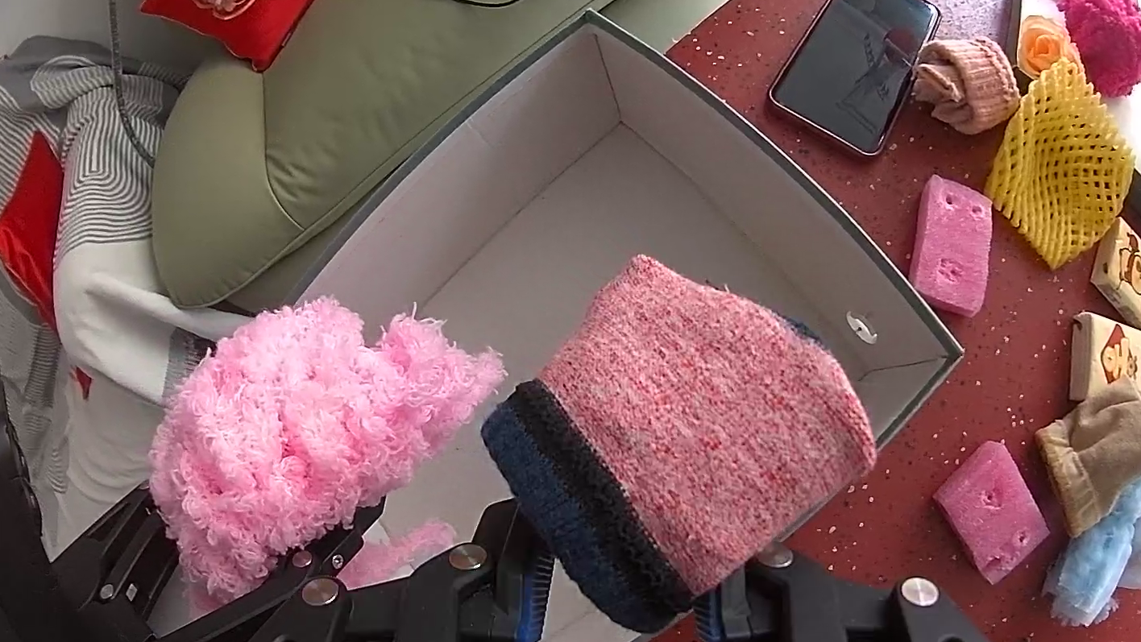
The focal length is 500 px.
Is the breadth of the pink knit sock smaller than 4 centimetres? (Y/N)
N
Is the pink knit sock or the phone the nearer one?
The pink knit sock
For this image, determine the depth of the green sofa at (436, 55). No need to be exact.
Approx. 45 centimetres
